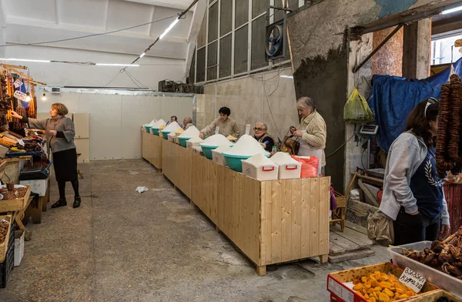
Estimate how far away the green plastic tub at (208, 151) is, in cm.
472.7
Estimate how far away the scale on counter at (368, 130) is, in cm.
484.8
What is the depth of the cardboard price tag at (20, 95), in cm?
557.0
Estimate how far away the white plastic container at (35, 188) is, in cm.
458.6
